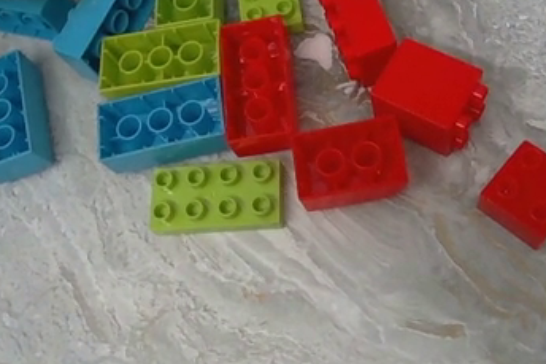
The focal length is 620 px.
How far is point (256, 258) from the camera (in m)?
0.288
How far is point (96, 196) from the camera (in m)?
0.316
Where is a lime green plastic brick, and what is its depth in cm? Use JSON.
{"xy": [221, 196], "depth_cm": 29.1}
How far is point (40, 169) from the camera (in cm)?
32.5
